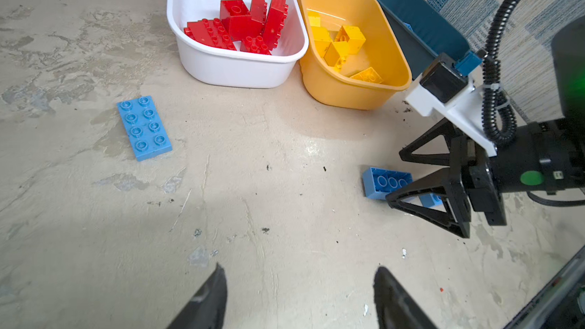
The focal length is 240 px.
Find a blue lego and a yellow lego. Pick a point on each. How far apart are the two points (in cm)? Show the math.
Blue lego: pixel (150, 142), depth ≈ 23.3 cm
Yellow lego: pixel (349, 33), depth ≈ 41.1 cm
Gap in the image plane ≈ 29.3 cm
Depth gap = 41.1 − 23.3 = 17.8 cm
Straight-line distance = √(gap in the image plane² + depth gap²) = √(29.3² + 17.8²) = 34.3 cm
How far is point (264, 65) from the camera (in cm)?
27.6
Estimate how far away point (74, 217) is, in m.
0.193
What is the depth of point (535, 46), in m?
0.574
